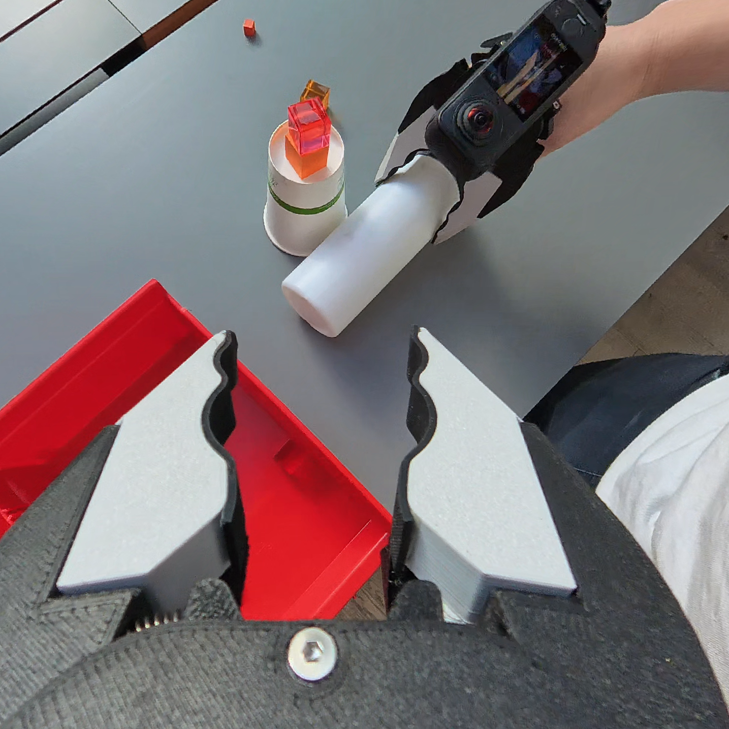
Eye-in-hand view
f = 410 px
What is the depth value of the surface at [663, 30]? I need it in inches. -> roughly 11.9 in
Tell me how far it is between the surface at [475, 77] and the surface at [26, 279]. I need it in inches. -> roughly 17.3 in
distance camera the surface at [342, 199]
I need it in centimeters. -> roughly 38.7 cm
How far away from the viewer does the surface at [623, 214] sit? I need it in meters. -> roughly 0.494 m
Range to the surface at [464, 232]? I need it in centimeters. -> roughly 46.3 cm
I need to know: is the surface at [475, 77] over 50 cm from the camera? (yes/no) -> no
